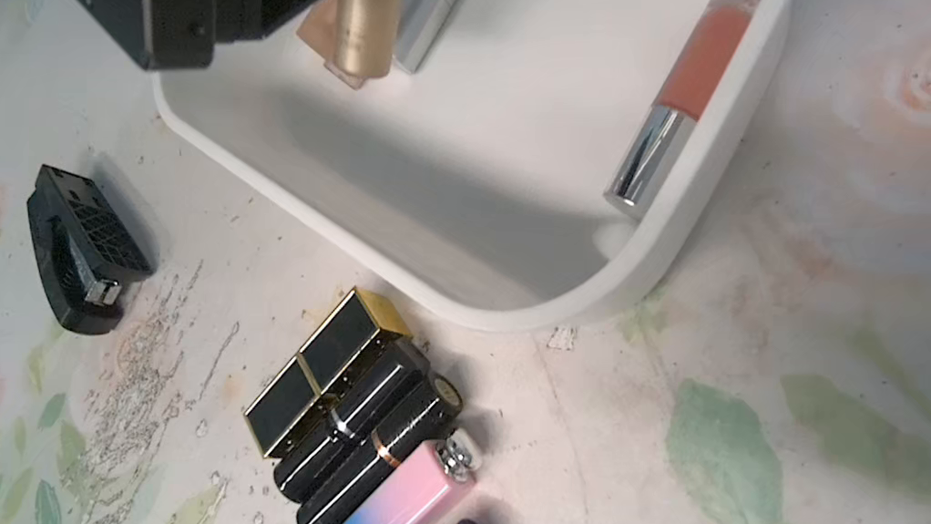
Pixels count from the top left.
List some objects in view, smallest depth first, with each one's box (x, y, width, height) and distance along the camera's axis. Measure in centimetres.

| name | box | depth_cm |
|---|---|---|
| black and gold lipstick | [243, 289, 167, 169] | 24.5 |
| black lipstick tube | [273, 339, 156, 165] | 24.7 |
| black stapler | [27, 165, 125, 169] | 33.3 |

